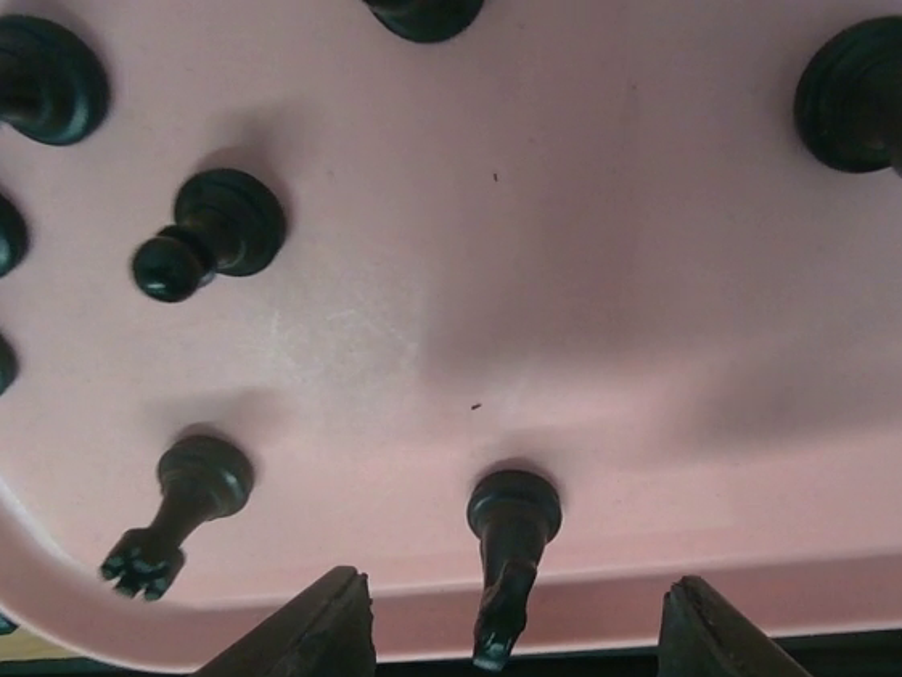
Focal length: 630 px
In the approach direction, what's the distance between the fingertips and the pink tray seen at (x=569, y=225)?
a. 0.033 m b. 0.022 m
b
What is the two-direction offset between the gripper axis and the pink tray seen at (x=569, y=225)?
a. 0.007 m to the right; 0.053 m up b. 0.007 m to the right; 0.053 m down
a
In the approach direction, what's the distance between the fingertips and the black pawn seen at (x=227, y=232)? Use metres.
0.015 m
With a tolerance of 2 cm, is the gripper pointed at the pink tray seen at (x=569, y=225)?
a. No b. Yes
a
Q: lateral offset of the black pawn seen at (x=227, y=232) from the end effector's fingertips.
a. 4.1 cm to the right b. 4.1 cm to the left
b
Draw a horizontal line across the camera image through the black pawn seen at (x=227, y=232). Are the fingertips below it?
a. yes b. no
a
